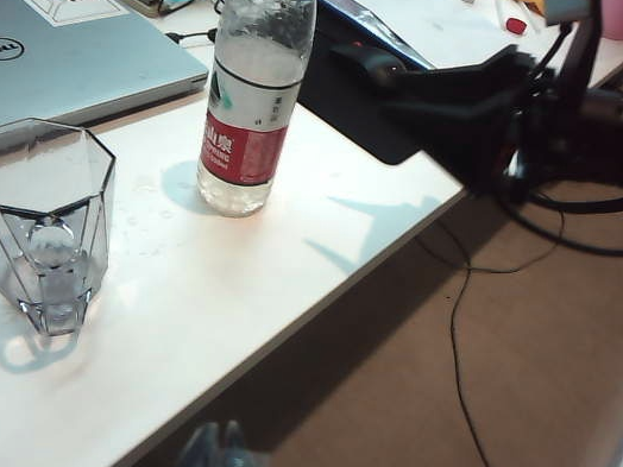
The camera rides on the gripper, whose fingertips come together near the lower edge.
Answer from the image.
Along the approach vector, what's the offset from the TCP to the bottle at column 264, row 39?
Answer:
27.5 cm
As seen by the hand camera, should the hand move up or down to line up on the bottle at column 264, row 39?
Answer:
up
